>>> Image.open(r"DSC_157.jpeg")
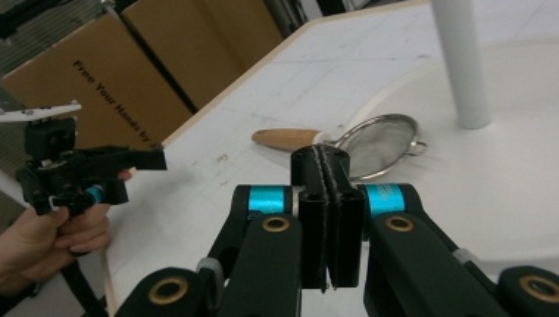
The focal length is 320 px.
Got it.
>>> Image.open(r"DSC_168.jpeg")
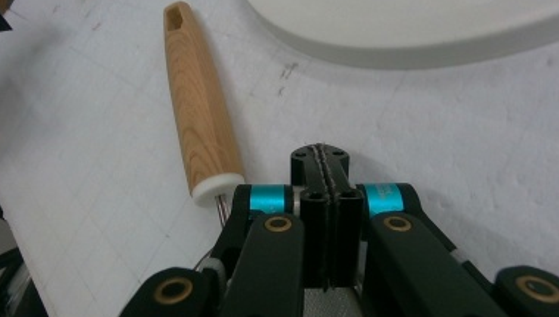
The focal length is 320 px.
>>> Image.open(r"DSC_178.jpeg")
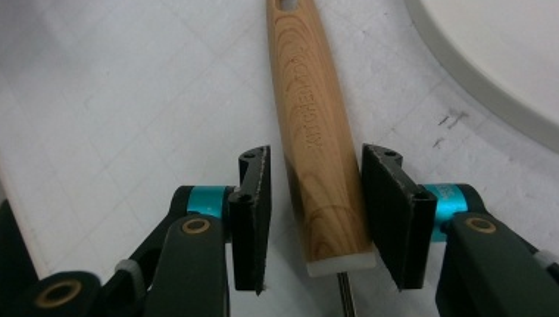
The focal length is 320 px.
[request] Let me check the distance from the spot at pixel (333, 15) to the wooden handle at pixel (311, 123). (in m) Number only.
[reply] 0.054
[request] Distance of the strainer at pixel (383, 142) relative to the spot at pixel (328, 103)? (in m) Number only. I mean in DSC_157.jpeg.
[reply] 0.128
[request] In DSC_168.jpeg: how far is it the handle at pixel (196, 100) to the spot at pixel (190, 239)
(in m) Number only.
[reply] 0.060
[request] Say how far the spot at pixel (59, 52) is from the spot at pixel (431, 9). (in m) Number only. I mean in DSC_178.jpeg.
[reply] 0.192
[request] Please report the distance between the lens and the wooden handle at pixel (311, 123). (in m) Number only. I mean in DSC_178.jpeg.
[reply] 0.110
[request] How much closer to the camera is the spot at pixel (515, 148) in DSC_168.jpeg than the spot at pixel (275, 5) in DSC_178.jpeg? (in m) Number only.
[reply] 0.047
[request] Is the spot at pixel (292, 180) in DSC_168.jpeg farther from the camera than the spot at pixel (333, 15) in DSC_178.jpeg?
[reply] No
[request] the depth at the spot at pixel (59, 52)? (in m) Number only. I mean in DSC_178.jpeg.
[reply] 0.182
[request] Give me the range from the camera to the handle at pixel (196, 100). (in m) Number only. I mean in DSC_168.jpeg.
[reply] 0.141
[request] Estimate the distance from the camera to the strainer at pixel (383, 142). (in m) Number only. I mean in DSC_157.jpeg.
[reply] 0.245
